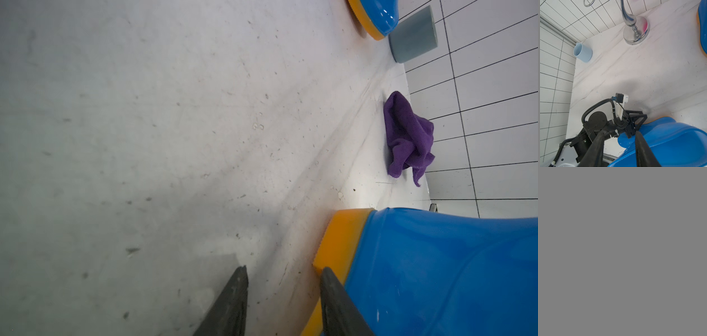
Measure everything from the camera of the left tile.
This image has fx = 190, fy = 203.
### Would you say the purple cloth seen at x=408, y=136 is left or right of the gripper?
Hmm, right.

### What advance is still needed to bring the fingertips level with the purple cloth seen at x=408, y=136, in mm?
Around 220 mm to go.

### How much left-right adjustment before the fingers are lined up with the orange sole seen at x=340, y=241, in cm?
4.5 cm to the right, approximately.

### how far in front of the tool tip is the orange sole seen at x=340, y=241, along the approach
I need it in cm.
3.1 cm in the pointing direction.

